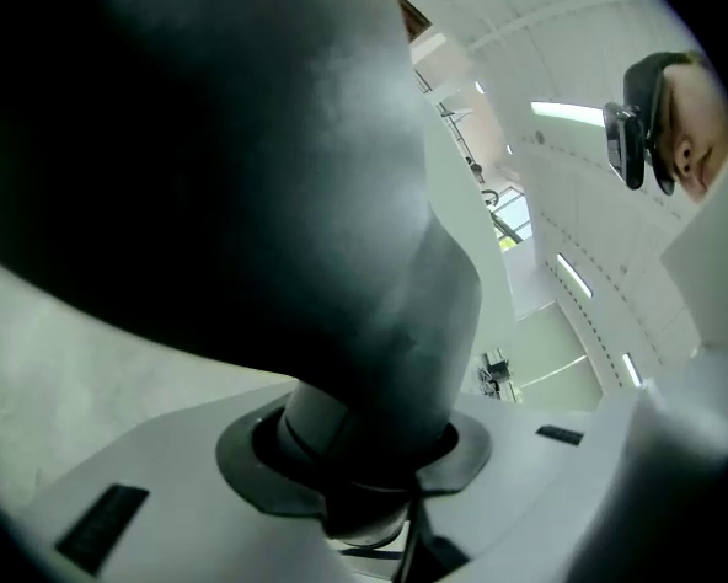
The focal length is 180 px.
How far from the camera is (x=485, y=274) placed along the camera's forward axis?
633mm

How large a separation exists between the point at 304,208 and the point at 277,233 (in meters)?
0.017

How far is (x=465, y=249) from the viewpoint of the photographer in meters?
0.556

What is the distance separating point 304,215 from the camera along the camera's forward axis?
80mm

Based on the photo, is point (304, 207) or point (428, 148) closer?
point (304, 207)

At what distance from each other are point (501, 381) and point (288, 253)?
5.694 metres

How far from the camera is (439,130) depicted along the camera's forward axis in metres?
0.329

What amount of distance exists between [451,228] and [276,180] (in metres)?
0.543

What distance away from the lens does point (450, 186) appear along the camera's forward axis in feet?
1.382

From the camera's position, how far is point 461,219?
1.589 feet

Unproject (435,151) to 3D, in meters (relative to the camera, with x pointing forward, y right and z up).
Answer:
(0.364, 0.174, 0.326)

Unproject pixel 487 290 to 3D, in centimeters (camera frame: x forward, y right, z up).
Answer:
(69.4, 50.5, 0.0)

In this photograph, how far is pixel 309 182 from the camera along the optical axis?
8.2cm

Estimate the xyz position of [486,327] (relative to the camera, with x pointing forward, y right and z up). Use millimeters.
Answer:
(897, 649, -194)

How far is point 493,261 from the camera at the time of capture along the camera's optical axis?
589 millimetres

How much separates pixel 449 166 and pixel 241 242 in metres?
0.498

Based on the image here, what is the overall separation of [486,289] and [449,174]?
1.612 feet

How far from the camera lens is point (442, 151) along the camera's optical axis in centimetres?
36.2

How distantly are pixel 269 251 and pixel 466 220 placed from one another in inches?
22.14
